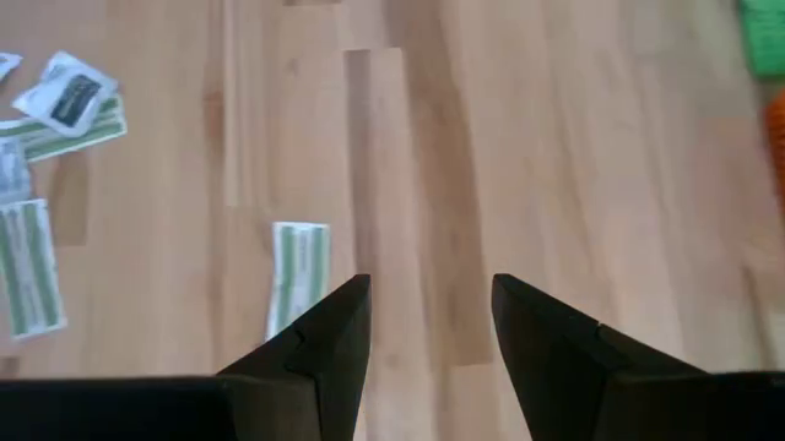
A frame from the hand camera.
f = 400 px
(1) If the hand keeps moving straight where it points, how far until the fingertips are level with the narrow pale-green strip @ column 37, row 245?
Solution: 5.7 inches or so.
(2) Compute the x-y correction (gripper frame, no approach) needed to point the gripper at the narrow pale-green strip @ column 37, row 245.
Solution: It's 10.1 inches to the left and 2.1 inches down.
